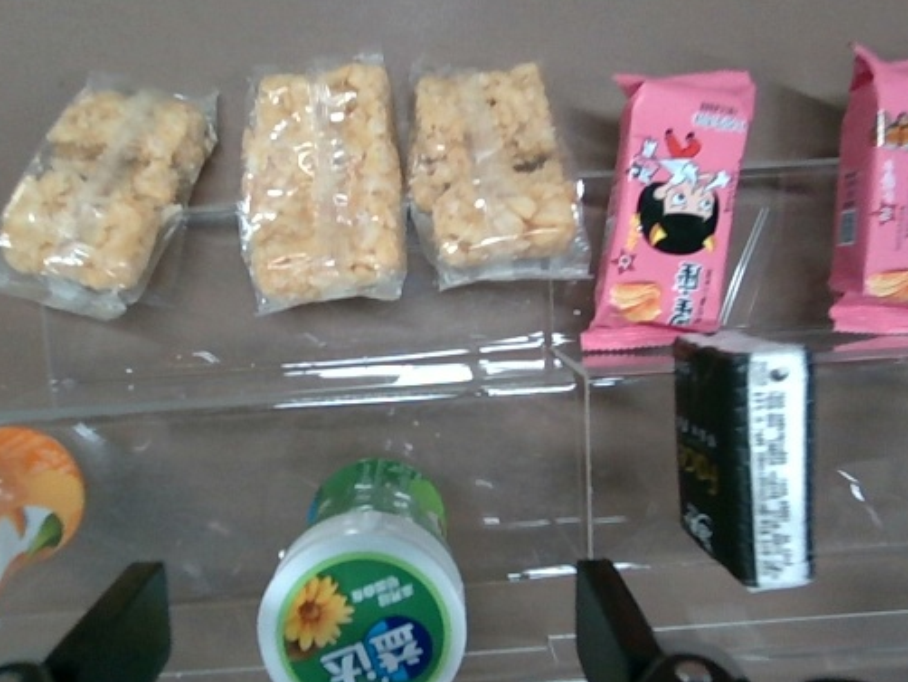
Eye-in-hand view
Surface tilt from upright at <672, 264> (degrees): 84
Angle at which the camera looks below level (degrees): 84
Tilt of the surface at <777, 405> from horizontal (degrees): 4
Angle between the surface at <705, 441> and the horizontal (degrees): 87
